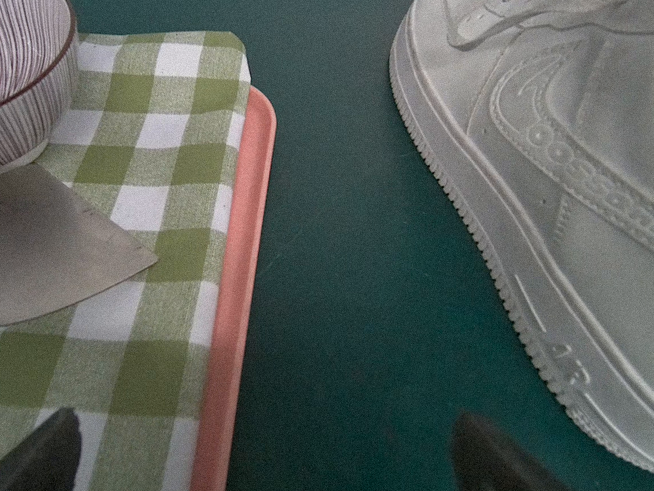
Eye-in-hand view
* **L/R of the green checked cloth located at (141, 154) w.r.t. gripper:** Left.
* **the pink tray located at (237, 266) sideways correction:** 1.5 cm to the left.
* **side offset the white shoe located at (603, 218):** 10.6 cm to the right.
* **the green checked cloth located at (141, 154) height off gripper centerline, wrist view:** 2.9 cm up.
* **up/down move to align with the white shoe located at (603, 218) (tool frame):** 3.4 cm up.
